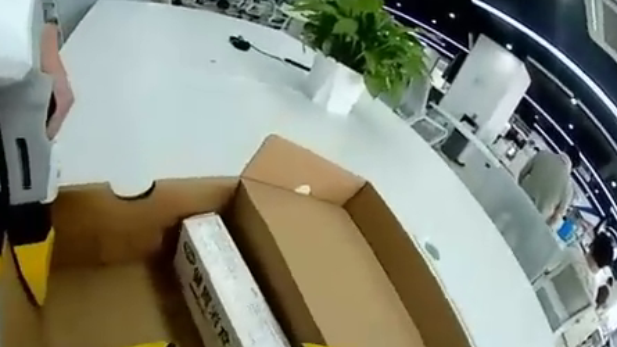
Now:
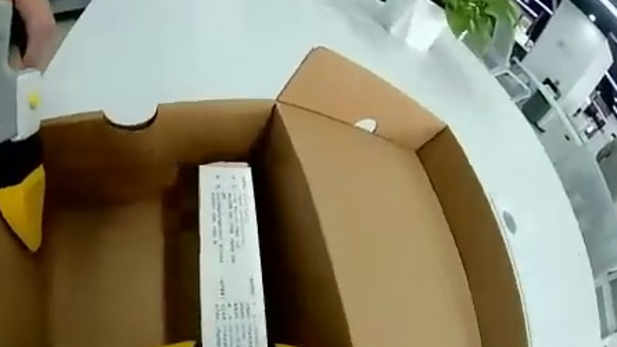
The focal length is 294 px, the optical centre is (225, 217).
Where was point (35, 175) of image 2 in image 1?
[50, 235]
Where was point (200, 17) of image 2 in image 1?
[150, 94]
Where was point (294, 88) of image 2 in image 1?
[253, 167]
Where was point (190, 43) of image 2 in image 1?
[145, 120]
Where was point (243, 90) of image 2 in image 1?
[195, 165]
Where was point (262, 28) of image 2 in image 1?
[204, 106]
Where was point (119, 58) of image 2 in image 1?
[84, 132]
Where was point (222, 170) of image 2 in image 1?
[204, 232]
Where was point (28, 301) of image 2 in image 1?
out of view
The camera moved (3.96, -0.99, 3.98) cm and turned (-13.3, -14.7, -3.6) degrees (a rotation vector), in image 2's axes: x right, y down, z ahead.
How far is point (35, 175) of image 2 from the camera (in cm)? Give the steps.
Match in image 1: (50, 235)
Lens distortion: too large to triangulate
Depth by eye ≈ 12.8 cm
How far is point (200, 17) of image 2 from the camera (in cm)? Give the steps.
Match in image 1: (150, 94)
Lens distortion: too large to triangulate
Depth by eye ≈ 36.4 cm
